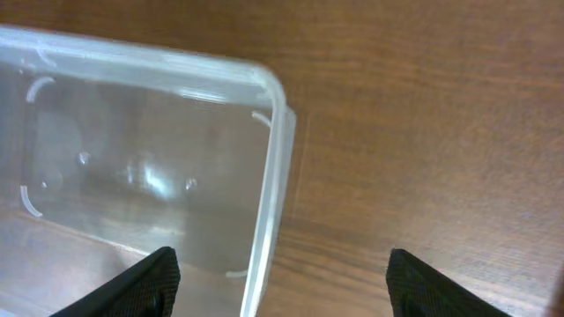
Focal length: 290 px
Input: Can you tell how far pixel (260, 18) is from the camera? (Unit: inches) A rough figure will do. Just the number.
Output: 9
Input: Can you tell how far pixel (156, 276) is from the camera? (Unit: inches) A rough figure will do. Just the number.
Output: 3
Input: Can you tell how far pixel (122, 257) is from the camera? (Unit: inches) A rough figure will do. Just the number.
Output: 11
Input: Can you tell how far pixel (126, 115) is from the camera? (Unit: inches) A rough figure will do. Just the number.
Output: 11
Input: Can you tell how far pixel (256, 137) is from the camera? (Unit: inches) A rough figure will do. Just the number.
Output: 10
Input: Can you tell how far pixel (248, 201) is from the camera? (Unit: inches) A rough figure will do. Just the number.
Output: 10
